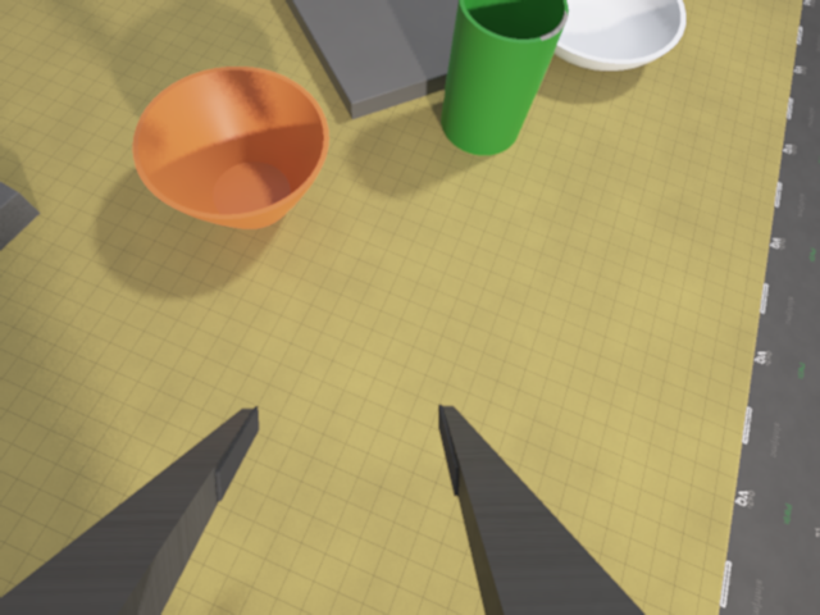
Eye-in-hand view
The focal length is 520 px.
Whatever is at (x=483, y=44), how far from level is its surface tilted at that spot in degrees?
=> 89°
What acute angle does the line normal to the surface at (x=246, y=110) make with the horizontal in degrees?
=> 27°
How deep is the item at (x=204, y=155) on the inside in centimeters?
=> 5 centimeters
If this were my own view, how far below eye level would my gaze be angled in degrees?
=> 67°
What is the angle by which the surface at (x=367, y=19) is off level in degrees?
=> 0°
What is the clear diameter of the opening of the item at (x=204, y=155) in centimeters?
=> 9 centimeters
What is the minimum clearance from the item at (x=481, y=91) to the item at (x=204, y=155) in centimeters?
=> 7 centimeters
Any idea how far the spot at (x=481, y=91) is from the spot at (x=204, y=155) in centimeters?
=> 15 centimeters
